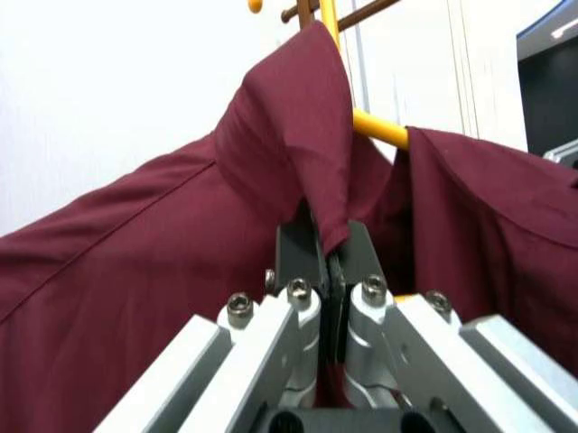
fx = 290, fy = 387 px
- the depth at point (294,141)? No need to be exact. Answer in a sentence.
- From the viewpoint of this photo, point (294,141) is 5 inches away.
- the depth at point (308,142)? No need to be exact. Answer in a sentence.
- From the viewpoint of this photo, point (308,142) is 5 inches away.
